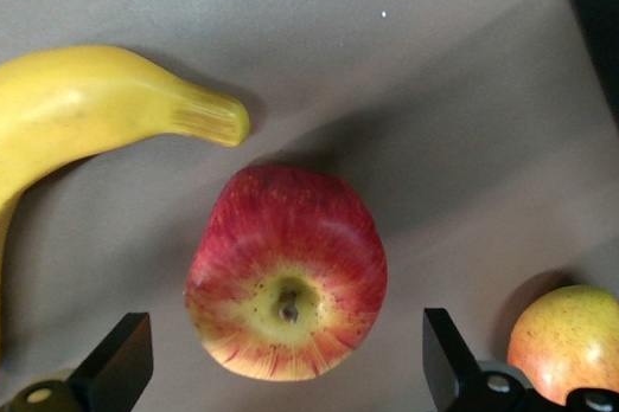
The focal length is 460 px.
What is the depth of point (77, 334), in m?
0.204
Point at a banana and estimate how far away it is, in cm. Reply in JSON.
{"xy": [48, 109], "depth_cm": 14.0}
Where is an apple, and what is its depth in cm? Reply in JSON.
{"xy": [287, 277], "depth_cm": 13.9}
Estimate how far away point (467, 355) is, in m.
0.119
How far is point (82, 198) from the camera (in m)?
0.186
